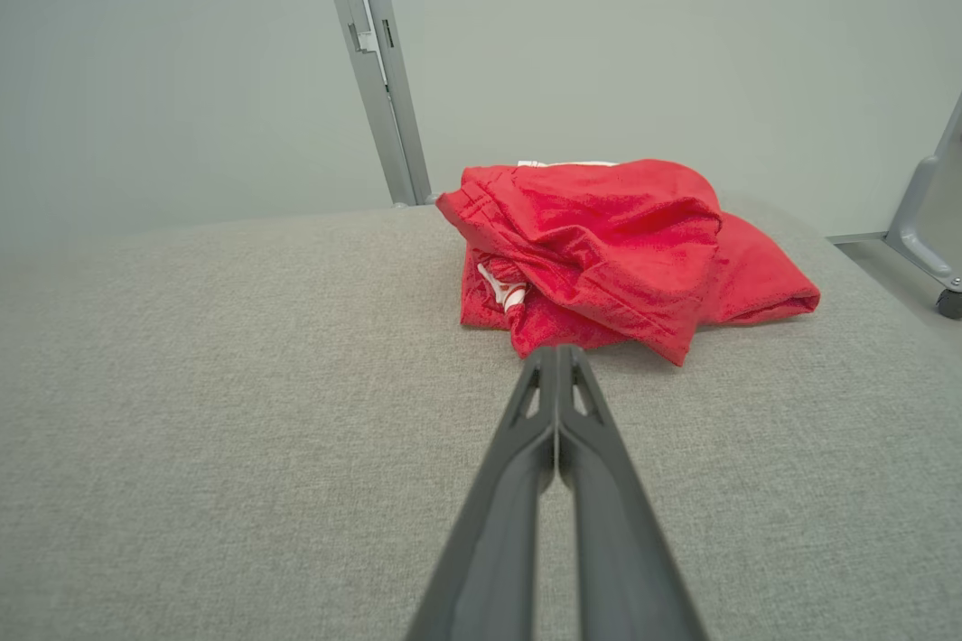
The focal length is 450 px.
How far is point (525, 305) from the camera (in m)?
0.254
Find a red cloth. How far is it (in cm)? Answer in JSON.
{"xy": [642, 264], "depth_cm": 23.5}
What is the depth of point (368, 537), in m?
0.177
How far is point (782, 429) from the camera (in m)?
0.203
